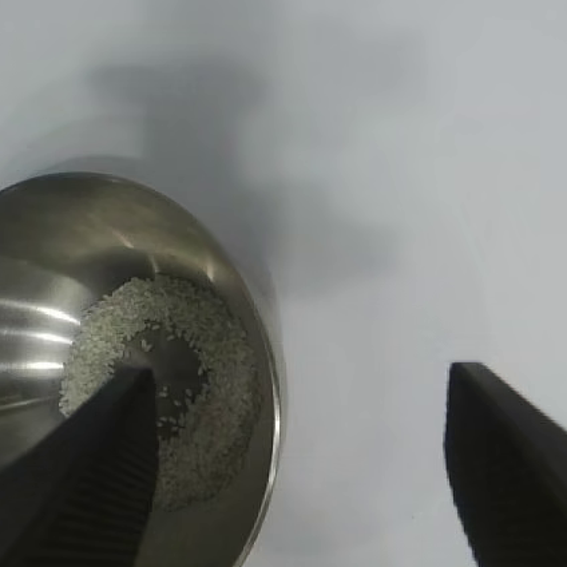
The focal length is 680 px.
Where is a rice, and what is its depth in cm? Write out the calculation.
Location: (190, 404)
Opposite edges: (93, 304), (242, 460)
Size in the image = √((242 - 93)² + (460 - 304)²) = 216 px
Physical size ≈ 8.5 cm
Depth = focal length · physical size / size in the image = 680 · 8.5 / 216 = 26.8 cm
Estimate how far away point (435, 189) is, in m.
0.247
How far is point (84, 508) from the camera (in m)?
0.085
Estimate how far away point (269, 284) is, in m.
0.258
